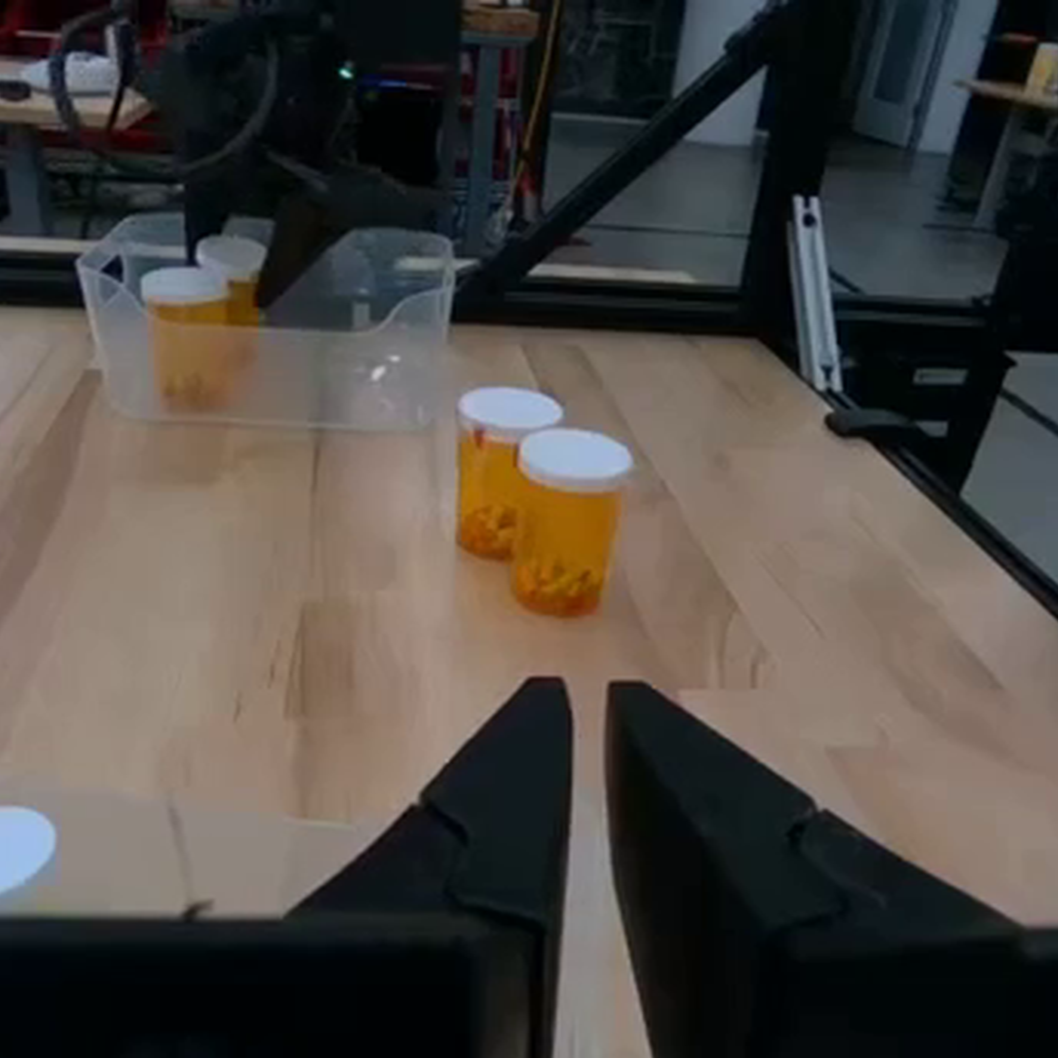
At full length, the small bottle at [576, 465] measures close to 0.08 metres.
The true width of the small bottle at [576, 465] is 0.04 metres.
